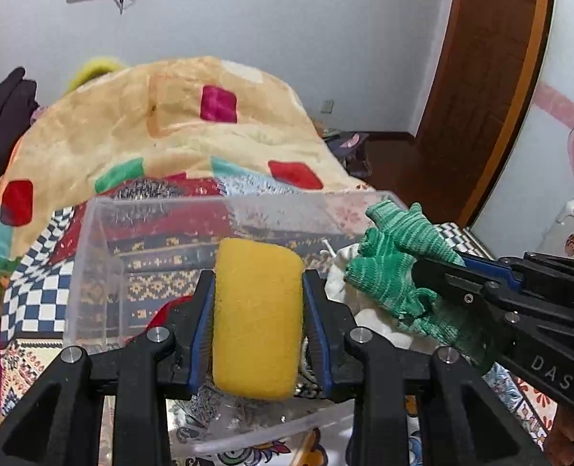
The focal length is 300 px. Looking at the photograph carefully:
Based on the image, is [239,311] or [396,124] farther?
[396,124]

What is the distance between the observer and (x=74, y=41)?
843 millimetres

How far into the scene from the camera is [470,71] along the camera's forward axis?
1483 millimetres

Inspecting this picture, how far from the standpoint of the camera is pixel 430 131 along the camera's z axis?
1980 mm

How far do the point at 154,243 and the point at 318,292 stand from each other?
186 mm

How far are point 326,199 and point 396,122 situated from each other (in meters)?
2.18

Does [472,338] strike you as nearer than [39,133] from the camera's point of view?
Yes

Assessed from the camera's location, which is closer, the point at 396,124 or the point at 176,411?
the point at 176,411

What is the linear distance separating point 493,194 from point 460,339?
51.52 inches

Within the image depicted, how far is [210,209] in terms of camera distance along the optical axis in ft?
0.70

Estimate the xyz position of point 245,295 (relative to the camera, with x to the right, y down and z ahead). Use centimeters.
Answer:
(-1.6, 2.5, 11.4)

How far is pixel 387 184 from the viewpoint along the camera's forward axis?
5.385 feet

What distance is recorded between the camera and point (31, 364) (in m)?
0.13

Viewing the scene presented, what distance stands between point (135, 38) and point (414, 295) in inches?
56.62

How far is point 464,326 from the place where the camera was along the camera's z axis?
0.12m

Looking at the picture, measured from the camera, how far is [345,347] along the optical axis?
82 millimetres

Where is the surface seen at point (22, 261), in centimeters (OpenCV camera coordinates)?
(-27.2, 3.9, 21.5)

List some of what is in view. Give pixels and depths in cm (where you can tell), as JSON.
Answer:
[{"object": "yellow sponge", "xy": [256, 317], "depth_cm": 11.2}, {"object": "wooden door", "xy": [496, 39]}, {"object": "beige blanket", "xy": [174, 120], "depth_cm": 53.7}, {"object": "glove", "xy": [400, 274], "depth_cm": 15.1}, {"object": "clear plastic bin", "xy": [97, 260]}]
